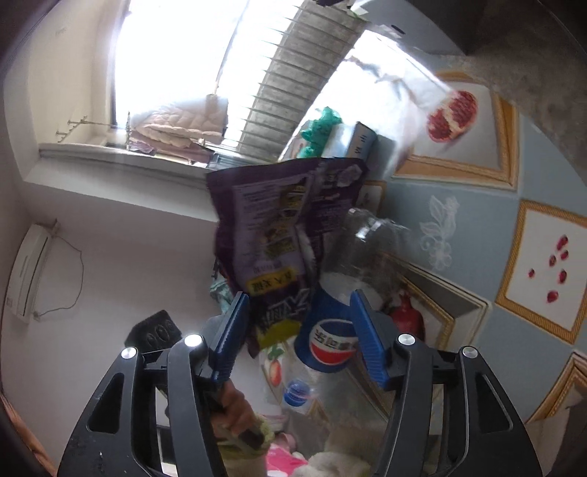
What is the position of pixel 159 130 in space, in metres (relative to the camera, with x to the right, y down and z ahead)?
(-1.166, -0.922, 1.430)

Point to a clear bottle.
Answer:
(367, 253)

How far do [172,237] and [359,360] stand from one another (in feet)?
4.620

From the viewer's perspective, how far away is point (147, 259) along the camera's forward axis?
1.370 m

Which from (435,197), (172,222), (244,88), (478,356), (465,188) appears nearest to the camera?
(478,356)

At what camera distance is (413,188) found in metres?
0.181

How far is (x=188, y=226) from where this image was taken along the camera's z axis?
125.9 cm

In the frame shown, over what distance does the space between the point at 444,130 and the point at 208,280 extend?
1640 millimetres

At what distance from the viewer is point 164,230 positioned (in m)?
1.242

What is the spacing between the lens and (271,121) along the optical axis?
6.877 feet

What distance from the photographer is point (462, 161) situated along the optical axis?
134 millimetres

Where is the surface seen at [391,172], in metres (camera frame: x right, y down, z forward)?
(0.094, -0.072, 0.211)

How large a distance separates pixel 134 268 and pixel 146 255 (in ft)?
0.653

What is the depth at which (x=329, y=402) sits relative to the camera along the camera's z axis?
0.714ft

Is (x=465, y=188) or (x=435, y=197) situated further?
(x=435, y=197)

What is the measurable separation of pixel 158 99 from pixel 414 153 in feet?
7.192

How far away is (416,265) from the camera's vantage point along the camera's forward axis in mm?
168

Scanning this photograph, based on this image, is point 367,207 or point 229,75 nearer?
point 367,207
